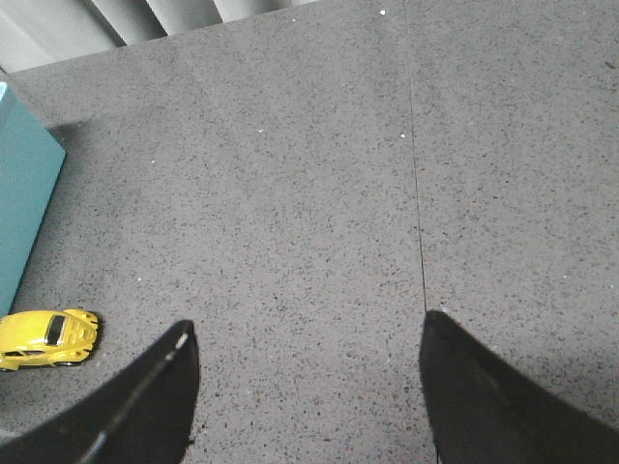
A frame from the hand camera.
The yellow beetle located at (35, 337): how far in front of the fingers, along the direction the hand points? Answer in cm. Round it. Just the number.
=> 24
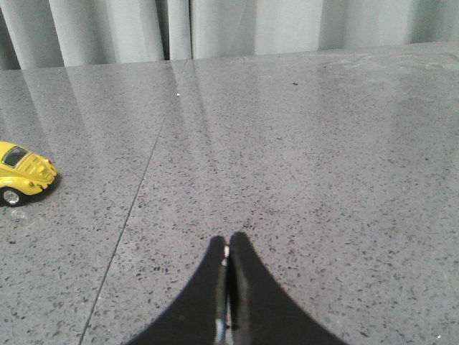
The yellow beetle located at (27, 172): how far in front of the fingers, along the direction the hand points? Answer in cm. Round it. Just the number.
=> 15
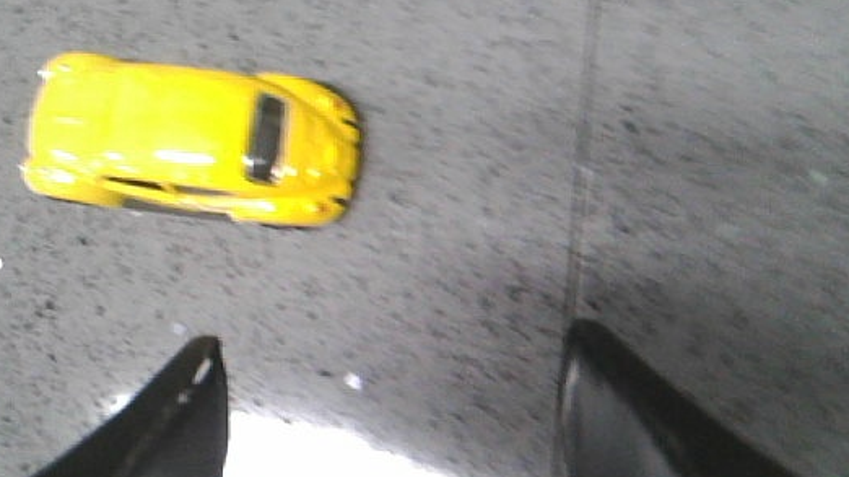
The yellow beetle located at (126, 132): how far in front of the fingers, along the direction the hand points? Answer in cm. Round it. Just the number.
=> 13
